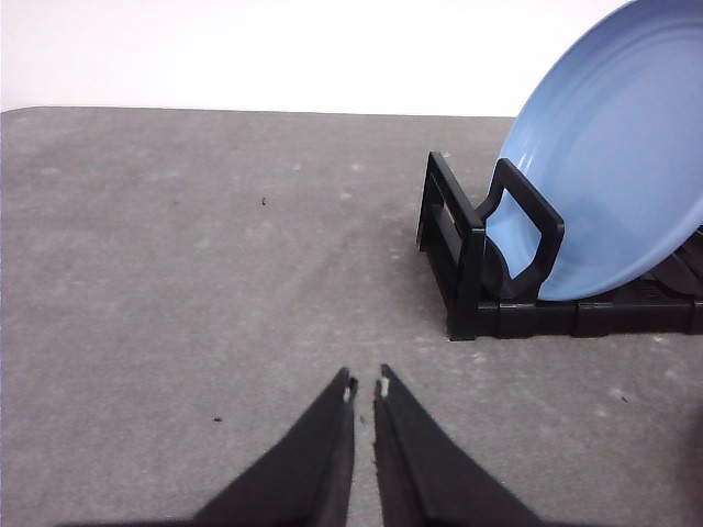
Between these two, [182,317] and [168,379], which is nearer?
[168,379]

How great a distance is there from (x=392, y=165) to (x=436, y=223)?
0.688ft

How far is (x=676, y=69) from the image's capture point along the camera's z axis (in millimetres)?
292

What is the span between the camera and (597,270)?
0.956 ft

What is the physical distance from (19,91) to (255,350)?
0.596 m

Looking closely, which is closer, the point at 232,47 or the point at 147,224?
the point at 147,224

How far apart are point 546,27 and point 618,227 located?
47.3cm

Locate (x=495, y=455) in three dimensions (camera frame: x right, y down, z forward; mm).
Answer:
(63, 93, 243)

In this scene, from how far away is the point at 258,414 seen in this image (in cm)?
25.5

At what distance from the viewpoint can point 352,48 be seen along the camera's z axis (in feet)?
2.150

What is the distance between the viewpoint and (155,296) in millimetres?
332

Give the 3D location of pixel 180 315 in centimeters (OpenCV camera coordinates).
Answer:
(-11.7, 3.4, 31.8)

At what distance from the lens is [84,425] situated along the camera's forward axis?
24.5 cm

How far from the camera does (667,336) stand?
0.326m

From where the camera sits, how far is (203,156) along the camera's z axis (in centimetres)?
54.3

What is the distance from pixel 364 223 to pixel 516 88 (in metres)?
0.400

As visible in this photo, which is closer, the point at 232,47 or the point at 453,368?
the point at 453,368
